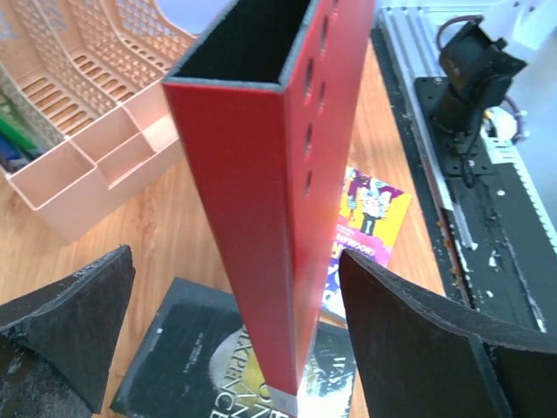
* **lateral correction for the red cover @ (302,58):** Right.
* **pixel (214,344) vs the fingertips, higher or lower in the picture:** Lower.
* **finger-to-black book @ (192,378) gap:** 26.7 centimeters.
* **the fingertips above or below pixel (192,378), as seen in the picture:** Above.
